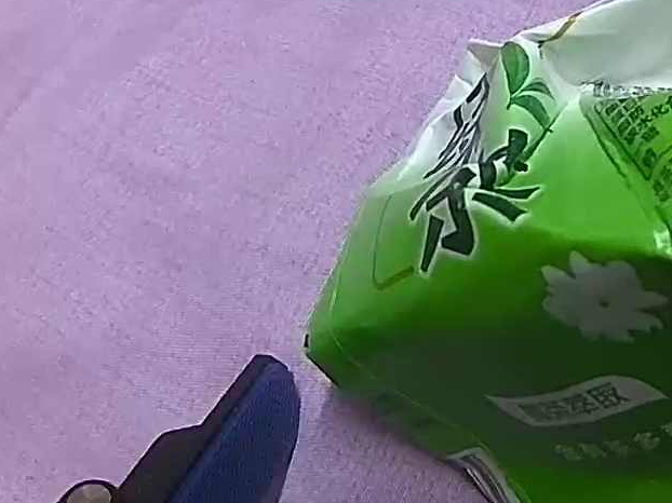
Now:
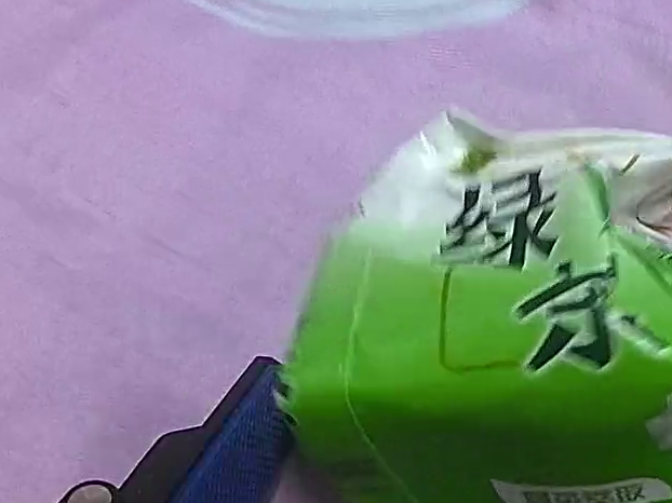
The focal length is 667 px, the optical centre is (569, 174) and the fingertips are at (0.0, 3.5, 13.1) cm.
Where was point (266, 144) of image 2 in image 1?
[356, 93]
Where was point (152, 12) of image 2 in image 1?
out of view
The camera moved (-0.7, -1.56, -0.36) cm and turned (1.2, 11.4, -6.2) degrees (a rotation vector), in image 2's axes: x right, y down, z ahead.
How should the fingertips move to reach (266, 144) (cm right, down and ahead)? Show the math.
Same point in image 1: (356, 93)
Lens distortion: significant, but it mostly cancels in the depth
Corrected for the turn = (356, 93) rotated by (-1.2, -11.4, 6.2) degrees = (209, 69)
Parallax in y = 69 - 144 = -75 px
Pixels from centre = 69 - 174 = -105 px
Depth = (focal length * move down - pixels from centre * move ahead) / parallax = (667 * (-1.56) - (-105) * (-0.36)) / (-75) = (-1040.52 - 37.8) / (-75) = -1078.32 / (-75) = 14.4 cm
Right of the camera: about -7.1 cm
Down from the camera: about -0.7 cm
Offset = (right, down, depth) - fingertips = (-7.1, -0.7, 14.4) - (0.0, 3.5, 13.1) = (-7.1, -4.2, 1.3) cm
Between the fingers? no
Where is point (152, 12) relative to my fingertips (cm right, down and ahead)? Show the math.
Same point in image 1: out of view, so can't triangulate
Depth by eye: about 14.7 cm
Right of the camera: about -11.0 cm
Down from the camera: about -4.3 cm
Offset = (right, down, depth) - fingertips = (-11.0, -4.3, 14.7) - (0.0, 3.5, 13.1) = (-11.0, -7.8, 1.6) cm
Between the fingers? no
